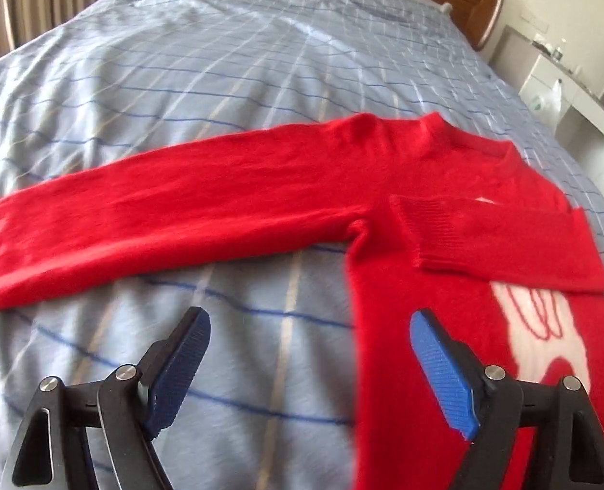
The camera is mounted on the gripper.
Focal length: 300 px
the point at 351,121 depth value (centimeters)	27.1
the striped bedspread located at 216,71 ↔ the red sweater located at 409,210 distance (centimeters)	27.5
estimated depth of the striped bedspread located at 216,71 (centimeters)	30.3
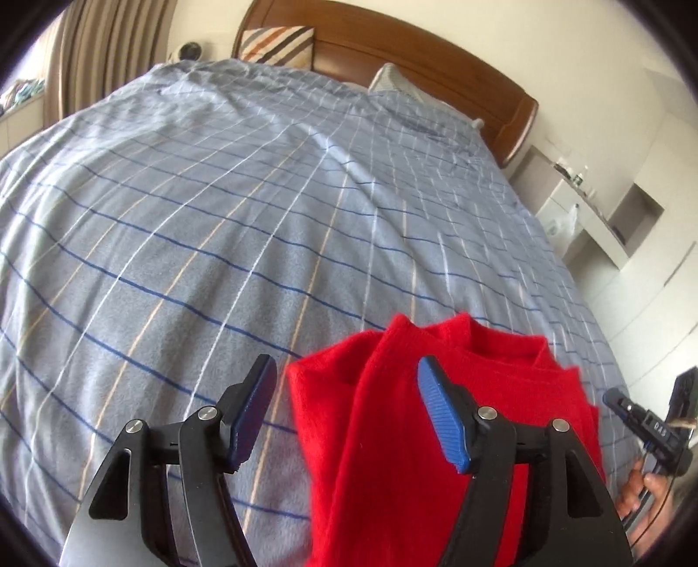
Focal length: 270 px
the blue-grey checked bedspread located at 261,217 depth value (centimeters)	25.2
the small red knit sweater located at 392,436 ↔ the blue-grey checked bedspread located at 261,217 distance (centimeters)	22.3
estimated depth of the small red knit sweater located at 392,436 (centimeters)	14.3
